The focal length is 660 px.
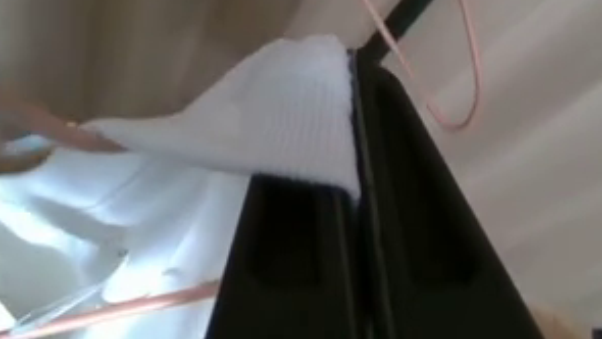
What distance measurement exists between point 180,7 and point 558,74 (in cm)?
49.3

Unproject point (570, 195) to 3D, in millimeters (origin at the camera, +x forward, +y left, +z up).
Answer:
(1053, -424, -38)

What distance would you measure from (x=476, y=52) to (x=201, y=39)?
1.229 feet

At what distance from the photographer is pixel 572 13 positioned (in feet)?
2.406

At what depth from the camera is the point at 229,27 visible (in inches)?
34.31

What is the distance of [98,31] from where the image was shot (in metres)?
0.937

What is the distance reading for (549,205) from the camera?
1090 mm

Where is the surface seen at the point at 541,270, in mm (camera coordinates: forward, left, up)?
(1306, -465, -193)

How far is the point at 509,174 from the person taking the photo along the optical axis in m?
1.041

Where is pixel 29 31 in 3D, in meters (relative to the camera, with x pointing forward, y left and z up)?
(0.927, 0.395, 0.200)

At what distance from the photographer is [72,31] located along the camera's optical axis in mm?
931

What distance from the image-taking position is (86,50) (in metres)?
0.976

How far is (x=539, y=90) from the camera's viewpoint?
858 millimetres

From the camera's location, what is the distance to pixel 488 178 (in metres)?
1.066
